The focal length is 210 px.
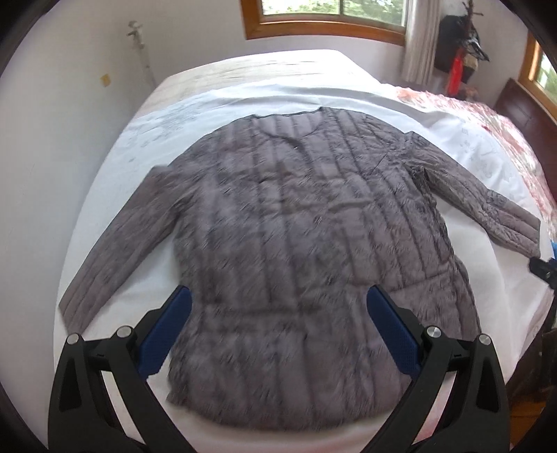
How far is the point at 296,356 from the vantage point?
21.5 cm

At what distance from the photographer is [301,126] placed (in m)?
0.427

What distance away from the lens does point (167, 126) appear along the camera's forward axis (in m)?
0.524

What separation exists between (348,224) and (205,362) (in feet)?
0.853

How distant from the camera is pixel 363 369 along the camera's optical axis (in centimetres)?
19.7

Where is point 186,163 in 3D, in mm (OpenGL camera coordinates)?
(-188, 137, -401)

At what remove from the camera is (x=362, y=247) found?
0.270m

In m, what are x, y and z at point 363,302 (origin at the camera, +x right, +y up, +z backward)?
(0.105, -0.088, -0.239)

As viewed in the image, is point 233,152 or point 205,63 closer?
point 233,152

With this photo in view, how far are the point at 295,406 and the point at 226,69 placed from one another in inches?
42.91

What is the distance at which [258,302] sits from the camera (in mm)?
253

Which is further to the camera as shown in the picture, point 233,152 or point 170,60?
point 170,60

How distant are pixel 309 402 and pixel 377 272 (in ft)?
0.597

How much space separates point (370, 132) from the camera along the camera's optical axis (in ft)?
1.298

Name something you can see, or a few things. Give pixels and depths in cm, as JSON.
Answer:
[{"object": "grey quilted jacket", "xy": [296, 244], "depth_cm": 28.4}, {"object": "white sheet", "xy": [348, 94], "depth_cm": 50.2}]

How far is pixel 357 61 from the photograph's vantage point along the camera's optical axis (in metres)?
1.354

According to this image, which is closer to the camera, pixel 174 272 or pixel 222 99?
pixel 174 272
